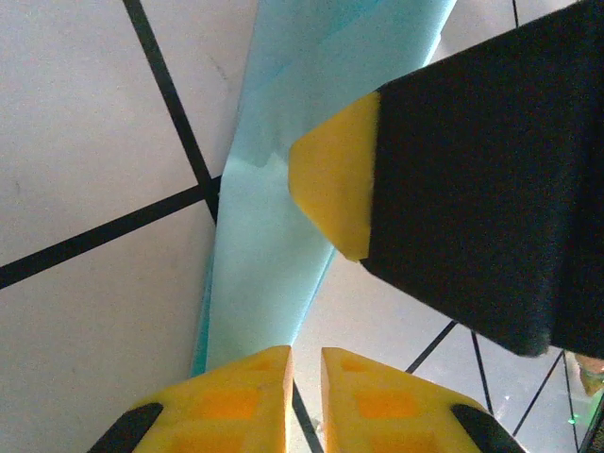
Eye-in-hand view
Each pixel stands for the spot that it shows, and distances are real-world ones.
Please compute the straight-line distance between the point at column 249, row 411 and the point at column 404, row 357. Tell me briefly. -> Looks like 9.6 cm.
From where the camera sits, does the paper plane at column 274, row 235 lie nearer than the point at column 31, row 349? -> no
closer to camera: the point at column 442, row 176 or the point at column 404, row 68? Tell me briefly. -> The point at column 442, row 176.
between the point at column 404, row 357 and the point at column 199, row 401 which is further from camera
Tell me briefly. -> Looks like the point at column 404, row 357.
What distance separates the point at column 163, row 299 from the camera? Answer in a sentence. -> I'd say 9.1 cm.
